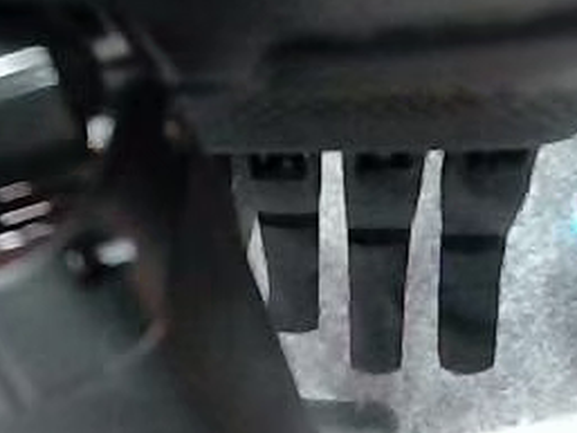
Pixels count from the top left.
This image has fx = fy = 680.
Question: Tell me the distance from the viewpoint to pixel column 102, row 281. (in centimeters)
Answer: Estimated at 4.4 centimeters.

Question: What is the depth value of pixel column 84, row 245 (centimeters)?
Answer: Pixel column 84, row 245 sits about 4.4 centimeters away.

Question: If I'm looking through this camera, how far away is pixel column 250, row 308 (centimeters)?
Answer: That's 5.9 centimeters.

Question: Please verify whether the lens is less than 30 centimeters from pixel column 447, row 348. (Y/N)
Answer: Y.

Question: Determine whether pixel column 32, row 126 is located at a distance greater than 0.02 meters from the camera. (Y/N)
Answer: Y.

